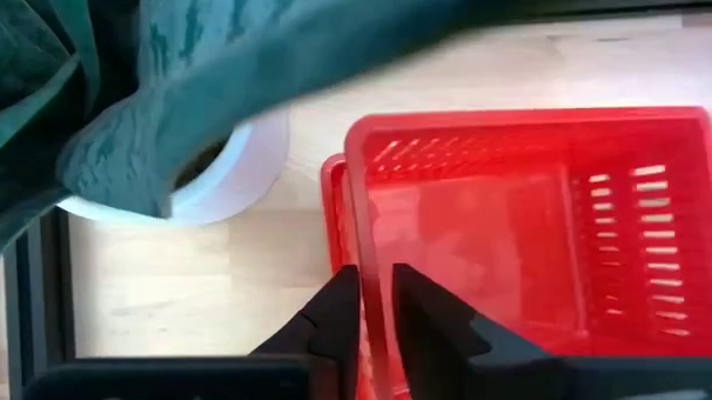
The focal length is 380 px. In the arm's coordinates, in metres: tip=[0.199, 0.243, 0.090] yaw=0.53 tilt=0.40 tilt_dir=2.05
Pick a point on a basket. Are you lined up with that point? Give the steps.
Basket: at (541, 205)
Where the gripper would land: (354, 259)
Error right in the picture ≈ 0.092 m
Error up in the picture ≈ 0.029 m
Picture right, in the arm's axes = (cos(yaw), sin(yaw)) = (cos(0.53), sin(0.53)) = (0.863, 0.506)
Picture up, in the arm's axes = (-sin(yaw), cos(yaw)) = (-0.506, 0.863)
Move = error right × picture right + error up × picture up = 0.092 × (0.863, 0.506) + 0.029 × (-0.506, 0.863) = (0.065, 0.072) m
Target = tip + move = (0.199, 0.243) + (0.065, 0.072) = (0.264, 0.315) m
Length of the move = √(0.065² + 0.072²) = 0.097 m
Lined up (within 0.02 m)? 0.097 ≥ 0.02, so no
